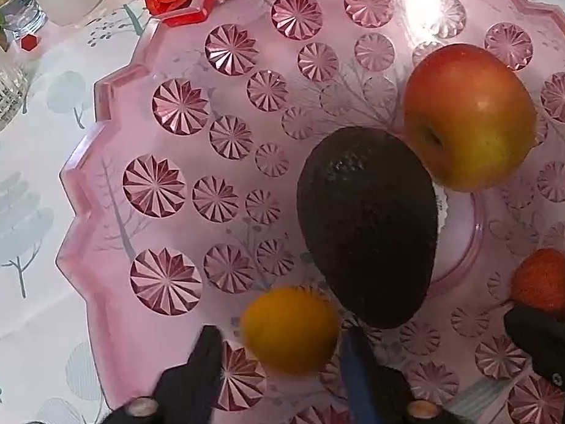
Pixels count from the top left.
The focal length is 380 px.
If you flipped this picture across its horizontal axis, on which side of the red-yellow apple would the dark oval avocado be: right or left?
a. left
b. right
a

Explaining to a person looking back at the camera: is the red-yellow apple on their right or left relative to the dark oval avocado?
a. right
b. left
b

